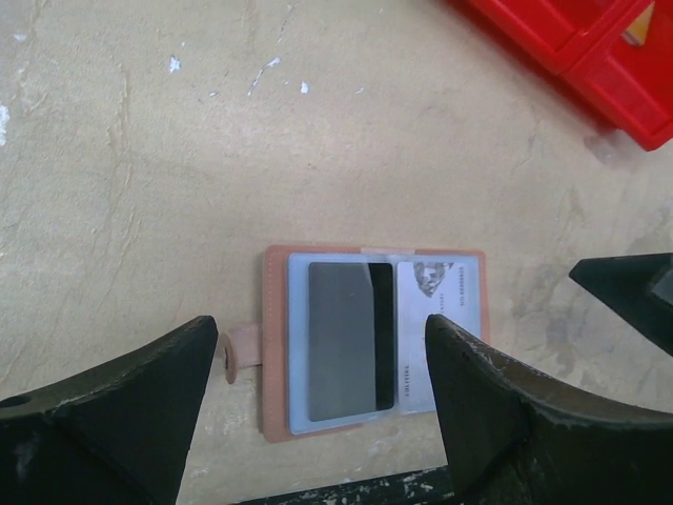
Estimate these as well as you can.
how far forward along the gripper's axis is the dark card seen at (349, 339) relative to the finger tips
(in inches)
around 1.5 inches

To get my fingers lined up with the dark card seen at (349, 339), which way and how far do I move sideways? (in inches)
0.5 inches right

